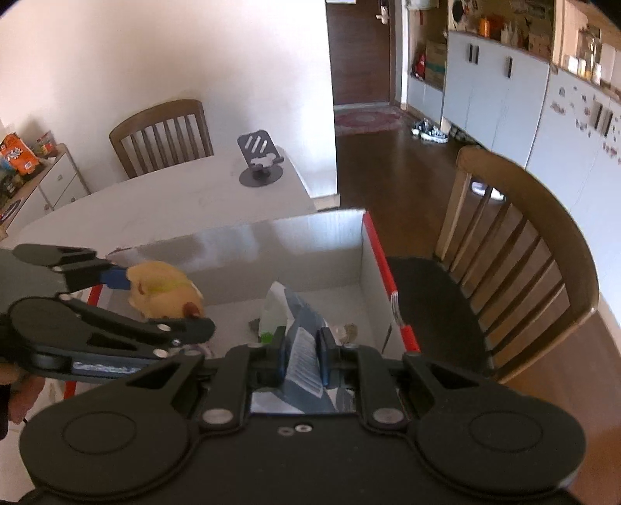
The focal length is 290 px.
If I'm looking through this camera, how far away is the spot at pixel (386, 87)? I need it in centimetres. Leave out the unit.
255
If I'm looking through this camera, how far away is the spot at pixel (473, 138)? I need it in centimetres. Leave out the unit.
184
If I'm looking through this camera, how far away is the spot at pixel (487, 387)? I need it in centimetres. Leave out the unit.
6
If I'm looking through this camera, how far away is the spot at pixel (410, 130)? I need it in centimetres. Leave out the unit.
225
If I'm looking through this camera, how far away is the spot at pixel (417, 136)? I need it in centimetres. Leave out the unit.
217
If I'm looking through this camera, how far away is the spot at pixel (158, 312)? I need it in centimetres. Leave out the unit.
18
